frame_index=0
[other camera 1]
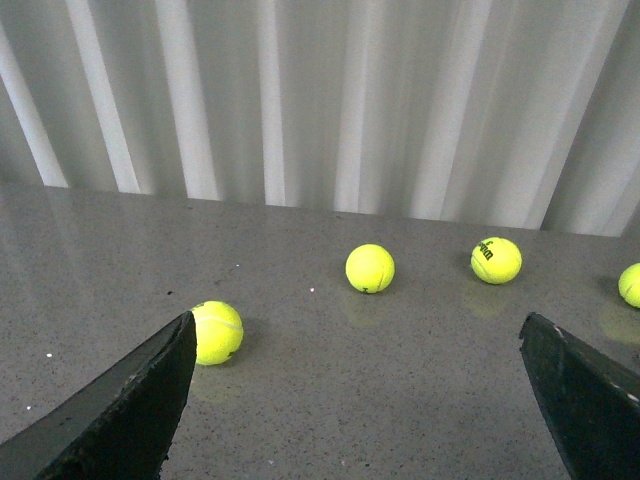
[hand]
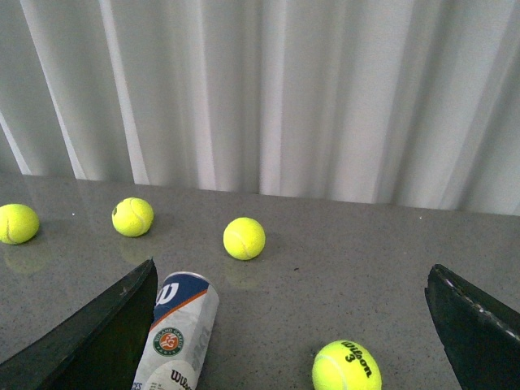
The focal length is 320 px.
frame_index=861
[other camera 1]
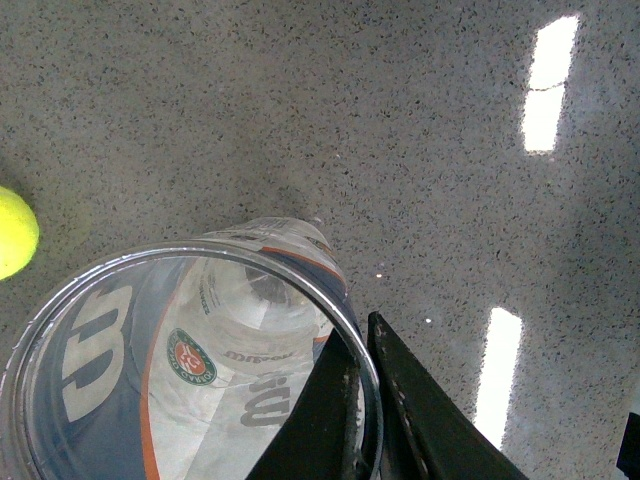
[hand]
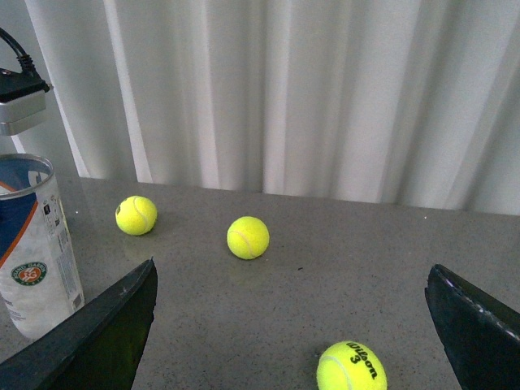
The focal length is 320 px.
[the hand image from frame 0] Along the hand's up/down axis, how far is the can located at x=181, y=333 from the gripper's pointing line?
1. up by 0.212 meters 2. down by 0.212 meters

2.

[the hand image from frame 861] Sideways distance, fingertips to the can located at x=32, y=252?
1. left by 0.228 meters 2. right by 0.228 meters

1.

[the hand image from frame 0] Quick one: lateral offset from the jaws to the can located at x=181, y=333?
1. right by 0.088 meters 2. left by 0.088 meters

2.

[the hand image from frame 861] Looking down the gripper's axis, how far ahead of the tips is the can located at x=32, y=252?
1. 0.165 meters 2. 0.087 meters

1.

